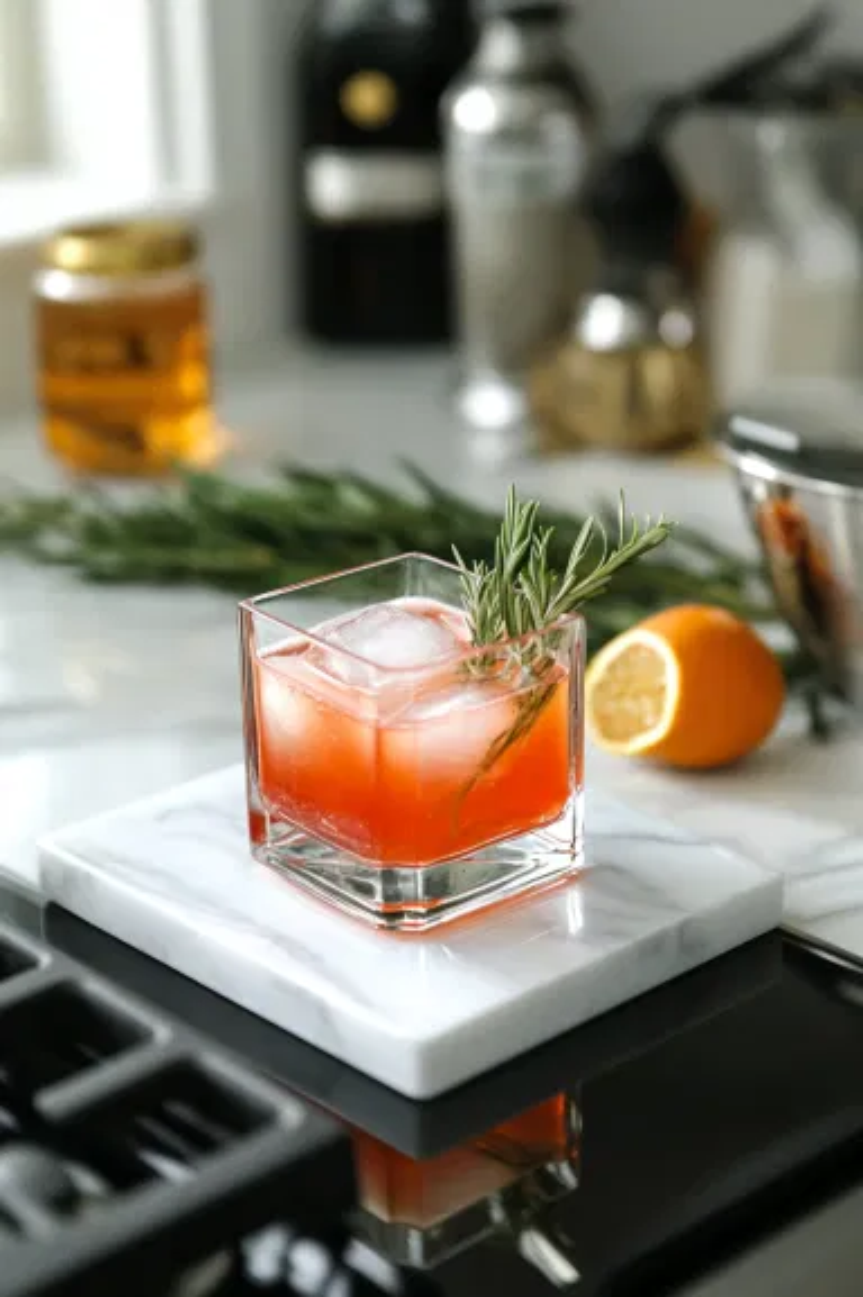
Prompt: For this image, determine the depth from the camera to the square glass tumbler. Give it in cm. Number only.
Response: 93.9

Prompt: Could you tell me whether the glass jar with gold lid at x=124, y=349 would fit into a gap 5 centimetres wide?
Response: No.

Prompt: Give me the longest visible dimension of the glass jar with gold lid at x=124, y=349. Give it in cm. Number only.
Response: 10.9

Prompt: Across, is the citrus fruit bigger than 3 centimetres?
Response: Yes.

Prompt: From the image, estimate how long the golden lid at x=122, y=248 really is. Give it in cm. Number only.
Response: 6.6

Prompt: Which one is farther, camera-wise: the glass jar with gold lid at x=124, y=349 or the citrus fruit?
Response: glass jar with gold lid

